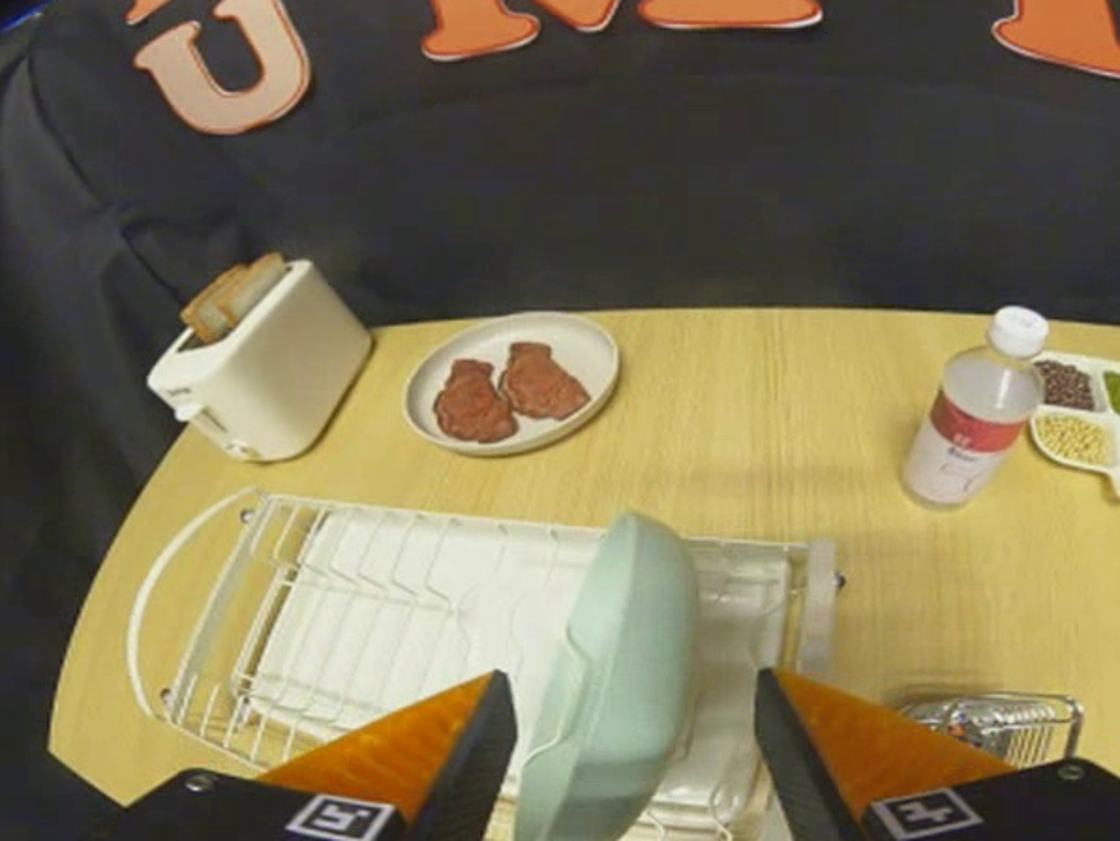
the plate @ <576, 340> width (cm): 19.1
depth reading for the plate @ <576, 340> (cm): 51.5
